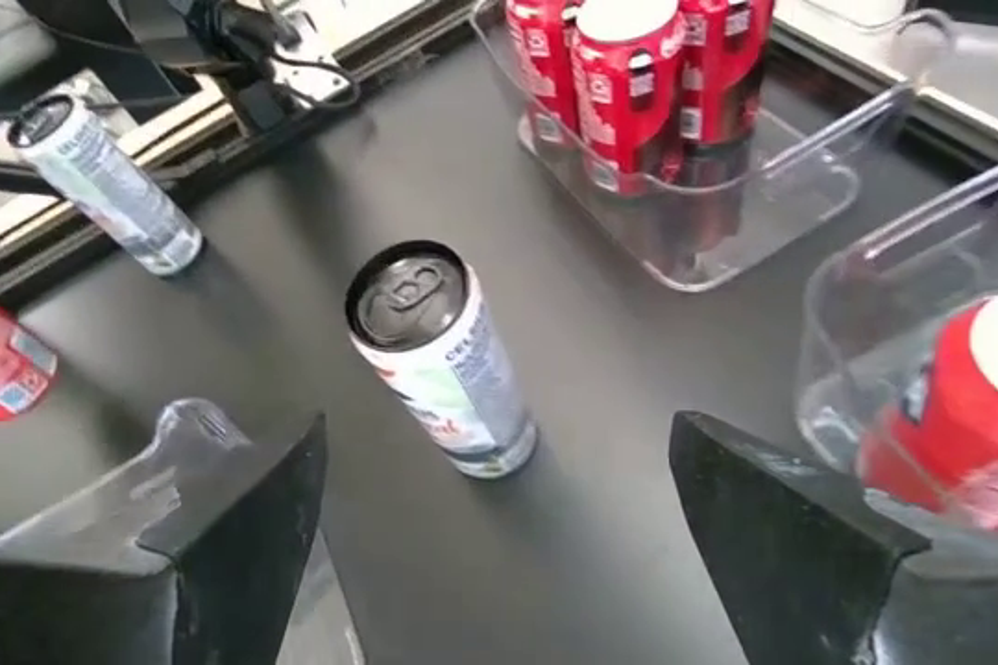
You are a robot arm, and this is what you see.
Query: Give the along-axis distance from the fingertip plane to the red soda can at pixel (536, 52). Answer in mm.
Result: 350
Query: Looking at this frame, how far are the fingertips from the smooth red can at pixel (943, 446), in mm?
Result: 206
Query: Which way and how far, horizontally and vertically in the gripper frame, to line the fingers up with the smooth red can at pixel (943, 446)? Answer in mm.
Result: right 174, down 59
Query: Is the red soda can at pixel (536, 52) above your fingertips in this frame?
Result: yes
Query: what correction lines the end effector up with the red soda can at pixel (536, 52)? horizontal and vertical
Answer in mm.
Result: right 53, up 94
